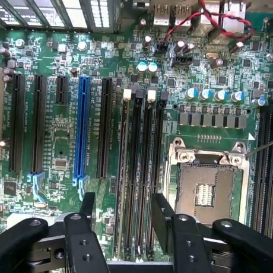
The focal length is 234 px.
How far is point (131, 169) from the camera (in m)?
0.215
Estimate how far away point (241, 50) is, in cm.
20.9
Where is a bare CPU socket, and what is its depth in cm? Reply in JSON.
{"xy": [206, 190], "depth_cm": 21.3}
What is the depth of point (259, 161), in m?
0.208
